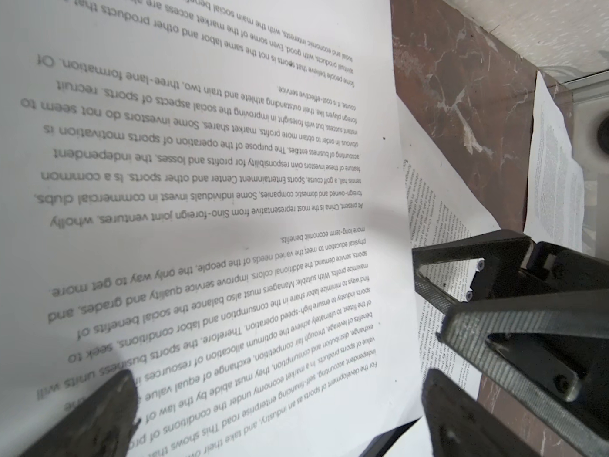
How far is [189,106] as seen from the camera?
0.351 ft

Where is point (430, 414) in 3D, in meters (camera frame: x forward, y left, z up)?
(0.095, -0.038, -0.053)

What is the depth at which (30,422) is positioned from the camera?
0.08 m

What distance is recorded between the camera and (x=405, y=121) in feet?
0.67

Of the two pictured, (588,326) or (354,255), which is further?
(354,255)

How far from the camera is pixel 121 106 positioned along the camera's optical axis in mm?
92

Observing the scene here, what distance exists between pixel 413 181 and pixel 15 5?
20.9 cm

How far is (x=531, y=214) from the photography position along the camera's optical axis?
0.38 meters

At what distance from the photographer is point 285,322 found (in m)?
0.14

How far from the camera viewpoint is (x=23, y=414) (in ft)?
0.25

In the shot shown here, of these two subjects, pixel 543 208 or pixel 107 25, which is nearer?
pixel 107 25

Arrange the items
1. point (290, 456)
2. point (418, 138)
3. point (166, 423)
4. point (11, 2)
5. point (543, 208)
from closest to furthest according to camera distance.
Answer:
point (11, 2) → point (166, 423) → point (290, 456) → point (418, 138) → point (543, 208)

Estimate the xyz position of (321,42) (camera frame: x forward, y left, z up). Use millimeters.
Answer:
(152, -8, 91)

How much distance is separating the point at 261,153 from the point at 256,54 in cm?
4.1

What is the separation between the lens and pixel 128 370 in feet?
0.29

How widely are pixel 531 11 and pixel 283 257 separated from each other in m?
0.41

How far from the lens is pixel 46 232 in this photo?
0.260ft

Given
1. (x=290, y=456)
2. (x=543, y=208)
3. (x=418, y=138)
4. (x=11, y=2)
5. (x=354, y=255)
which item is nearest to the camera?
(x=11, y=2)

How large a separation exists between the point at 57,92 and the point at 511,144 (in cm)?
39.9

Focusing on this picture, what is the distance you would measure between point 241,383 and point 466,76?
0.29 m

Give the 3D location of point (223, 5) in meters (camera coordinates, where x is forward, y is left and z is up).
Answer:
(0.116, 0.034, 0.086)

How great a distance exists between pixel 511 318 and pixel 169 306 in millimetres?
131

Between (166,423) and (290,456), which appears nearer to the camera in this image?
(166,423)
